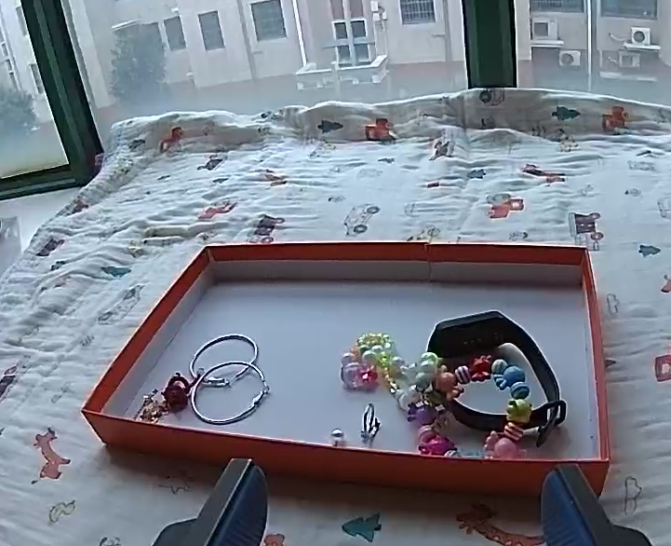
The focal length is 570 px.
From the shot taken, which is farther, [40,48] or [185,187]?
[40,48]

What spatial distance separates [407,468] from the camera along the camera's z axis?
0.261 meters

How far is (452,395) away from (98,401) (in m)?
0.221

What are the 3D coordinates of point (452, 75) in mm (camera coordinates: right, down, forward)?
(137, -242, 658)

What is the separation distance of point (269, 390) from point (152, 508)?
0.344 feet

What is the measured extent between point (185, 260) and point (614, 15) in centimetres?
54.2

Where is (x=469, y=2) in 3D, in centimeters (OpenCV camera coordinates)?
(14.2, -30.6, 57.9)

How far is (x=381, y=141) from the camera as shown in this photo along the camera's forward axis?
662 millimetres

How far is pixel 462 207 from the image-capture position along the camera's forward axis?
507 mm

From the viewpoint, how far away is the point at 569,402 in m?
0.298

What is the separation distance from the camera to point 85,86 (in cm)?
79.1

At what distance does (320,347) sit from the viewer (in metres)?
0.381

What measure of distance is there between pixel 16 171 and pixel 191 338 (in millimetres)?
735

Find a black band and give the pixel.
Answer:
(548, 383)

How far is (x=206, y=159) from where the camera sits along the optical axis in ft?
2.292

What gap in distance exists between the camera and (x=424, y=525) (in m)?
0.253

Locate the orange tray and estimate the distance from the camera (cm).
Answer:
(346,464), 27.2 cm

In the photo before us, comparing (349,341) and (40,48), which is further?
(40,48)

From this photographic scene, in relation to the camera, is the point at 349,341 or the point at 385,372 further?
the point at 349,341
